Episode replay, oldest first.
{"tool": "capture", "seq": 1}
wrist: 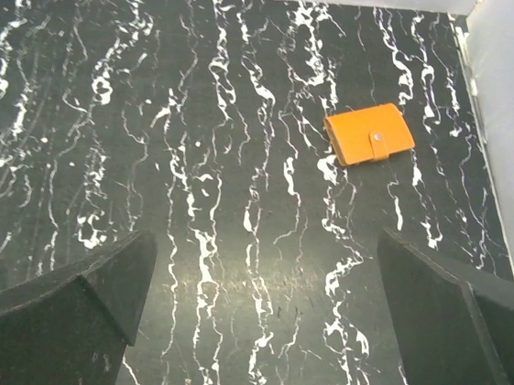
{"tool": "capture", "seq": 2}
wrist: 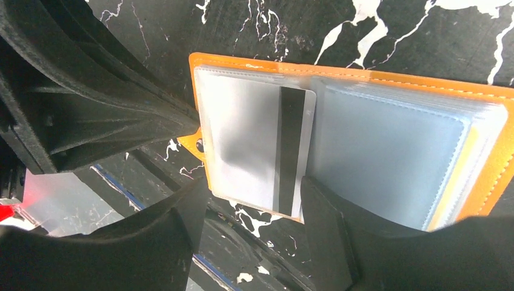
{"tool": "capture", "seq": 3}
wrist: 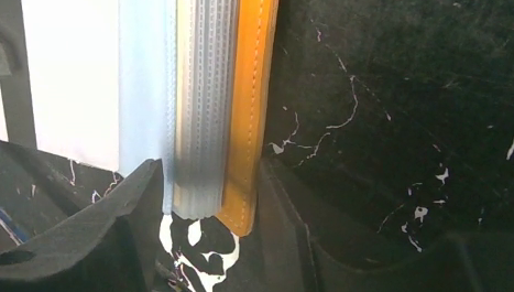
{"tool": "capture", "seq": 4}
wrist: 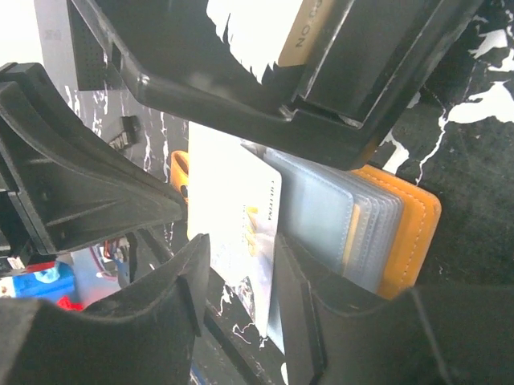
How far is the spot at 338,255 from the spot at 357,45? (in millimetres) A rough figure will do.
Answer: About 69 millimeters.
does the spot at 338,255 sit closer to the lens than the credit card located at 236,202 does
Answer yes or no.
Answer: Yes.
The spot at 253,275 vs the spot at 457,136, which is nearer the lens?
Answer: The spot at 457,136.
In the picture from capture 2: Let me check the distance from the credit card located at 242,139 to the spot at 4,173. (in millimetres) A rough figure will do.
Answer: About 110 millimeters.
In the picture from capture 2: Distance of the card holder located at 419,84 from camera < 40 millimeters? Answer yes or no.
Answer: No.
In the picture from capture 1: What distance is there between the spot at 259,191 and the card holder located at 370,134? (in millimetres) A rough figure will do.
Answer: About 166 millimeters.
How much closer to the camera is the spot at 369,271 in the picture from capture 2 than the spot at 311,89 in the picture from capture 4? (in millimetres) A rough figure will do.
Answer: 29 millimeters.
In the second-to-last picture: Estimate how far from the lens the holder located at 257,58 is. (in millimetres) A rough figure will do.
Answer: About 131 millimeters.
